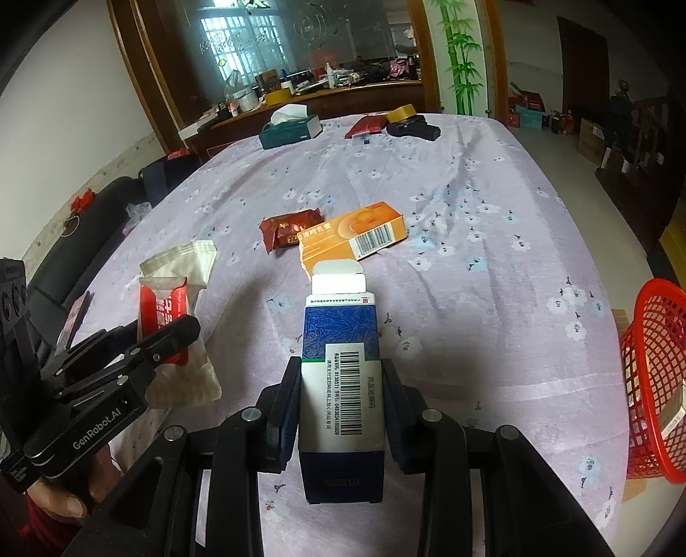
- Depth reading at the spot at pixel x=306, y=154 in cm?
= 48.6
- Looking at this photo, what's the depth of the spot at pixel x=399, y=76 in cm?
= 66.1
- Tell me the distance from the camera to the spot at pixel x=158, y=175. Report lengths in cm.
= 100.6
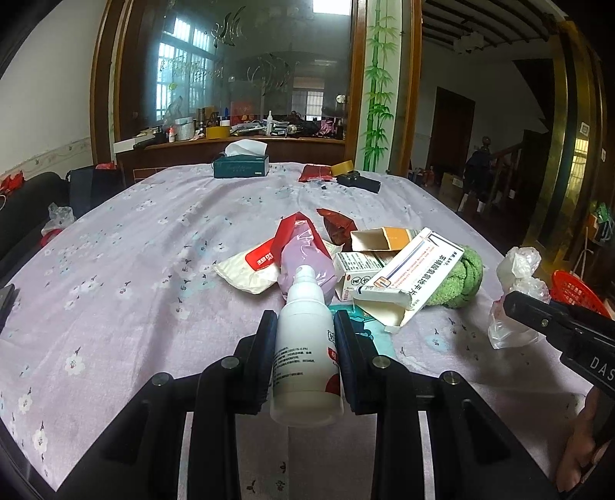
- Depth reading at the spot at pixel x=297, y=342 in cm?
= 9.6
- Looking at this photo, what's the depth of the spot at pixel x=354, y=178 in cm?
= 57.2
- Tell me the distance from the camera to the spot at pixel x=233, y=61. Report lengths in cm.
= 81.7
